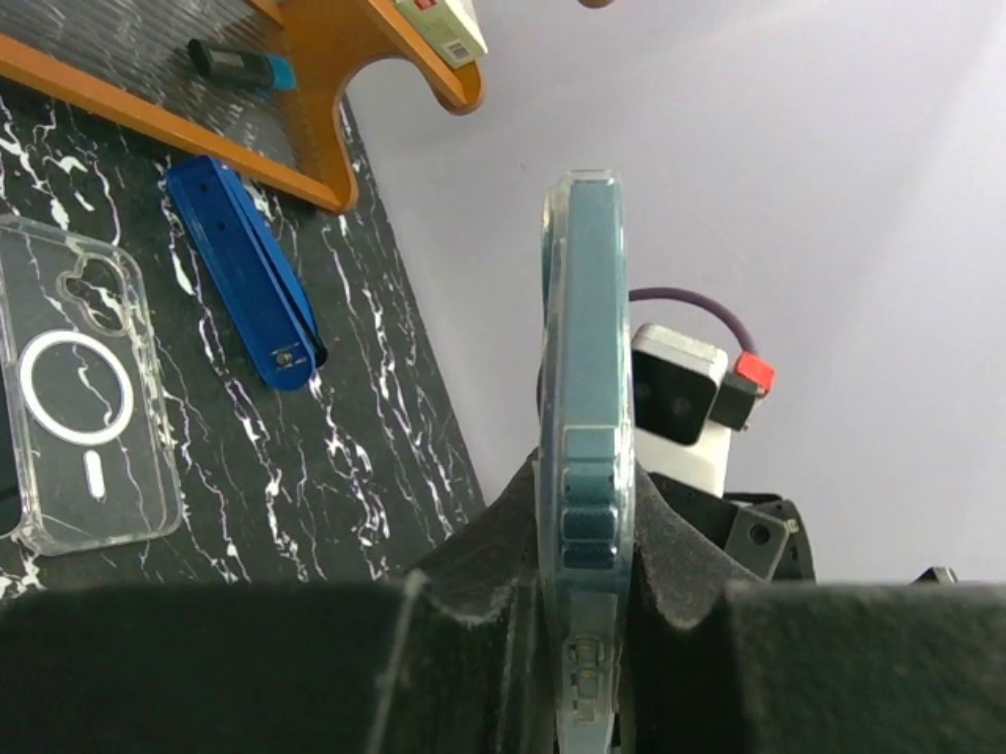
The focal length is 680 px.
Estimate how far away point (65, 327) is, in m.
0.32
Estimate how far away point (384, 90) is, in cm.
76.4
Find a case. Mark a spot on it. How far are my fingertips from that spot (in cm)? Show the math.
Where the fingertips would meet: at (585, 464), depth ~ 14.9 cm
Case: at (101, 495), depth ~ 30.7 cm
Forward = object depth - fingertip depth = 30.7 - 14.9 = 15.8 cm
Right of the fingertips ~ -22.4 cm
Down from the fingertips ~ 3.4 cm
Distance = sqrt(forward**2 + right**2 + down**2) = sqrt(15.8**2 + (-22.4)**2 + 3.4**2) = 27.6 cm
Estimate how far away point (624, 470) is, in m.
0.09
